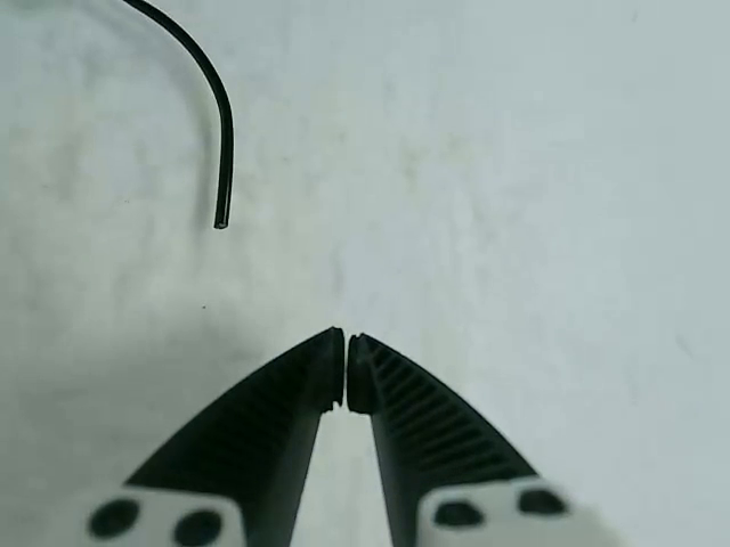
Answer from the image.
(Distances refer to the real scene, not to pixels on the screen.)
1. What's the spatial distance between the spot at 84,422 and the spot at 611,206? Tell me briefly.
That's roughly 21.7 centimetres.
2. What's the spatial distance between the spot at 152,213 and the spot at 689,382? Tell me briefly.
That's roughly 21.4 centimetres.
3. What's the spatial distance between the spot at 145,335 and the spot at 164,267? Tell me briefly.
That's roughly 2.5 centimetres.
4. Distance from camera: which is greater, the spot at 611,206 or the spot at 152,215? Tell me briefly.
The spot at 611,206 is the farther one.
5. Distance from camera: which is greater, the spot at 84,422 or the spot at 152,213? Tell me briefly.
Looks like the spot at 152,213.
